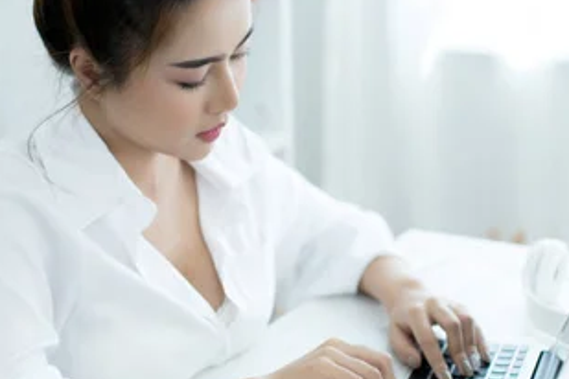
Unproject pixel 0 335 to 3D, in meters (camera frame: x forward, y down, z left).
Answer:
(1.45, 0.15, 0.29)

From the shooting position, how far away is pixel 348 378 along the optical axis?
4.74 ft

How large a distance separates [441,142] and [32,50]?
0.82 meters

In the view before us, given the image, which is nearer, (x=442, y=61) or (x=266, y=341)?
(x=266, y=341)

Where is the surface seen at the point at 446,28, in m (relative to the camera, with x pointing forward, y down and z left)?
(2.58, -0.29, -0.29)

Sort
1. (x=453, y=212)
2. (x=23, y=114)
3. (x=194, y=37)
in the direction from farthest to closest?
(x=453, y=212)
(x=23, y=114)
(x=194, y=37)

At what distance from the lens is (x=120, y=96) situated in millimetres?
1583

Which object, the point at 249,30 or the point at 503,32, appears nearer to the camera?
the point at 249,30

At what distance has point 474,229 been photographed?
8.64 feet

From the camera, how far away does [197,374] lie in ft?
5.44

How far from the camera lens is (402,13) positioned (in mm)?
2587

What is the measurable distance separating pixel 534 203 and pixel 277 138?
18.7 inches

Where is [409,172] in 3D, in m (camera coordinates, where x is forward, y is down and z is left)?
(2.66, -0.03, -0.23)

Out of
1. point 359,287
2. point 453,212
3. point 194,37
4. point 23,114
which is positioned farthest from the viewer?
point 453,212

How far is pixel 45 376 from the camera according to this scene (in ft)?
4.71

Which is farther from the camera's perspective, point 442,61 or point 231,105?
point 442,61

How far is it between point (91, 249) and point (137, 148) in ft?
0.54

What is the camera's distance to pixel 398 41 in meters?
2.60

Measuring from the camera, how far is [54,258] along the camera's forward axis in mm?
1584

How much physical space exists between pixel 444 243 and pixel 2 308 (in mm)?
763

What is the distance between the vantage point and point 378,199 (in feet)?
8.94

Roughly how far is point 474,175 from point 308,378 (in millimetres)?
1225
